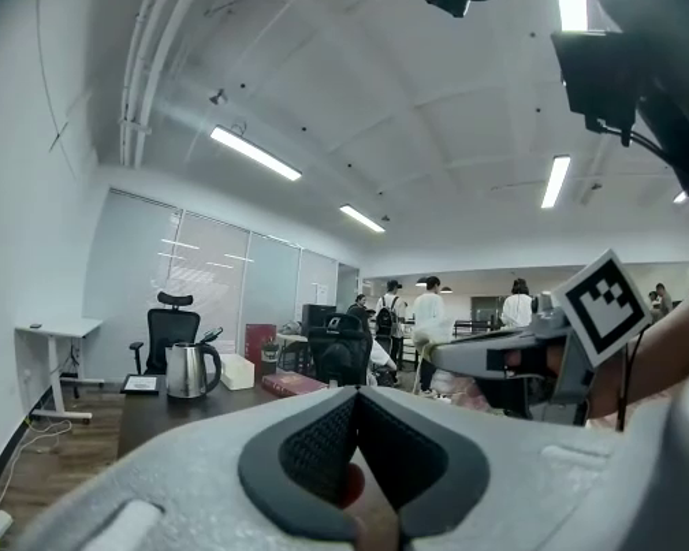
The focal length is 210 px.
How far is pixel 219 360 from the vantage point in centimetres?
74.3

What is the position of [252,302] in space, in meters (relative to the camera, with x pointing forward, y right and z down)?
(3.337, -1.561, 0.450)

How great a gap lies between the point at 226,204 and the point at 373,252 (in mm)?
3949

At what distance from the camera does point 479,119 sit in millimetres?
2215

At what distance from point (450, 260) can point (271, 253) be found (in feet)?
12.970

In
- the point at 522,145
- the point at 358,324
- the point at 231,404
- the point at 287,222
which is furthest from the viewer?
the point at 287,222

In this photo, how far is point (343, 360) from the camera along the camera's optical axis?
151.5 cm

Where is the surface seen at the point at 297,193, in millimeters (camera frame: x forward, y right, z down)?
(4170, -996, -1722)

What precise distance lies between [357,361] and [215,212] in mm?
3069

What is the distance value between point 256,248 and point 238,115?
2.080 m

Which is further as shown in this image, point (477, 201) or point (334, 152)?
point (477, 201)

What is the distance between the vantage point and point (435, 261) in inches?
187.97

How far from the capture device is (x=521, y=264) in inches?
139.55

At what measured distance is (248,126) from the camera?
98.28 inches

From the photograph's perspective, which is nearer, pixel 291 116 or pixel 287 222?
pixel 291 116

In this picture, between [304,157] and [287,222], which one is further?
[287,222]

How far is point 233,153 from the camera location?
3.001 metres

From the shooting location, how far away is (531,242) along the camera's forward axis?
3467mm

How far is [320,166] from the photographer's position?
3275 mm

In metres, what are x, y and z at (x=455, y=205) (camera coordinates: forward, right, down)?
(4.494, 2.676, -1.732)

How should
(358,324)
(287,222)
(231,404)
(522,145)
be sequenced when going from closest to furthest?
1. (231,404)
2. (358,324)
3. (522,145)
4. (287,222)

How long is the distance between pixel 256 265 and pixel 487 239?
486.5cm

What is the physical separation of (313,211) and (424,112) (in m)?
2.906
